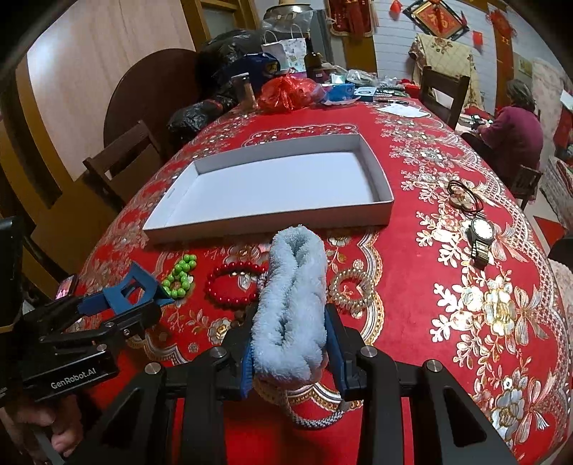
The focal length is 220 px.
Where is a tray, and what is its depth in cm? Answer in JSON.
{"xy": [271, 222], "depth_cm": 24.4}
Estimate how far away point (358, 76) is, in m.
0.745
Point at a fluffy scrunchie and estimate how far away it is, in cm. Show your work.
Pixel: (292, 304)
Edge pixels: (258, 305), (324, 309)
Size in pixels = √((324 − 258)² + (309 − 305)²) = 66 px
Physical size ≈ 3.1 cm
Depth = focal length × physical size / size in pixels = 220 × 3.1 / 66 = 10.3 cm
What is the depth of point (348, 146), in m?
0.354
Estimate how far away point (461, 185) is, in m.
0.252
